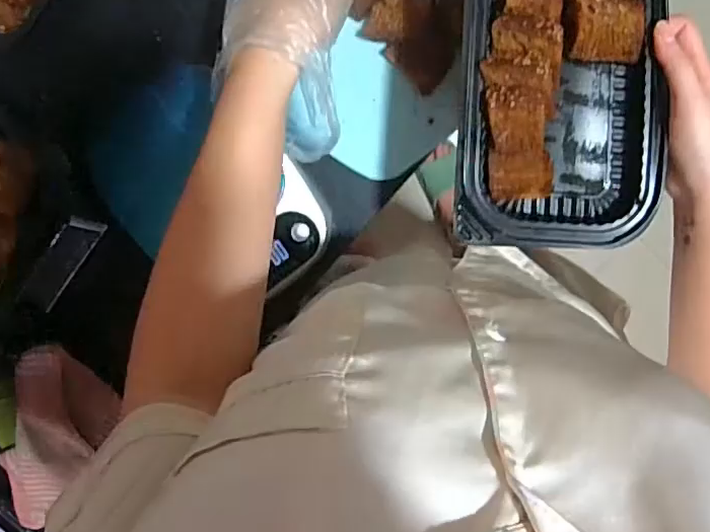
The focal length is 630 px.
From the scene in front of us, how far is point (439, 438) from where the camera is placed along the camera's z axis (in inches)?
9.02

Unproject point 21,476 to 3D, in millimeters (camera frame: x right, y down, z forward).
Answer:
(-362, 226, 578)

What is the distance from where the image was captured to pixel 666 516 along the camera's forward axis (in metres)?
0.20

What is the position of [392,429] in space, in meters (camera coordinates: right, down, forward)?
(0.013, 0.061, 0.226)

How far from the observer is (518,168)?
0.39 meters

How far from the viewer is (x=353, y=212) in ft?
1.72

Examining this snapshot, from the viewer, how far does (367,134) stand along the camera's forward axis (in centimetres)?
50.5

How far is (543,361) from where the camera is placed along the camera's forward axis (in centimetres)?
26.1

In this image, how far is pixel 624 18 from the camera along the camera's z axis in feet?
1.14

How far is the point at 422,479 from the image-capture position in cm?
21.5

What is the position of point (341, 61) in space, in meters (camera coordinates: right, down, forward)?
(-0.013, -0.169, 0.497)

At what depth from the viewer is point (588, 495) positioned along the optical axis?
21.5cm
